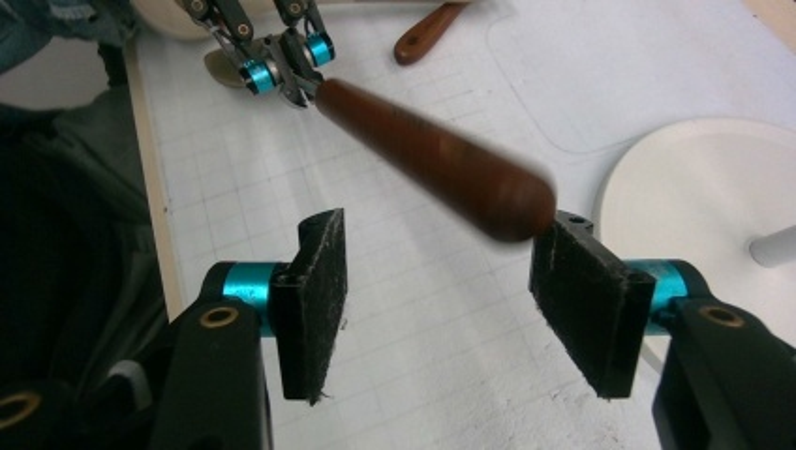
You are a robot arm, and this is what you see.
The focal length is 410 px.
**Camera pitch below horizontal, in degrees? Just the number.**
68

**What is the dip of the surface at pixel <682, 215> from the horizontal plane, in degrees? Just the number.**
1

